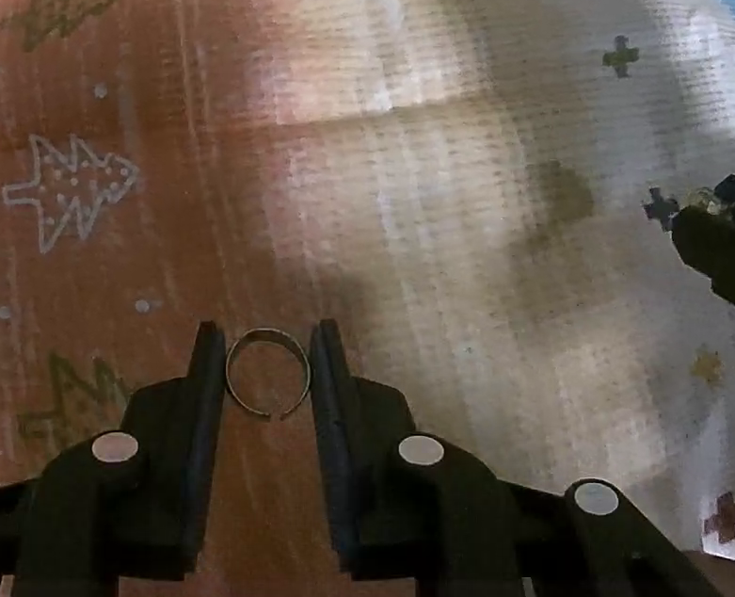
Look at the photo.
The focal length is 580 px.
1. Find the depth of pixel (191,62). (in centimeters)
15.8 centimeters
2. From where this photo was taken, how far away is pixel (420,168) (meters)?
0.167 meters
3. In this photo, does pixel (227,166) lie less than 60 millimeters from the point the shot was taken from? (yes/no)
No
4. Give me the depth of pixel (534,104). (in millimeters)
176 millimeters
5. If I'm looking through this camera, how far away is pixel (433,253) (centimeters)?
16.5 centimeters
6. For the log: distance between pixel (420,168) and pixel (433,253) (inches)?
1.0 inches
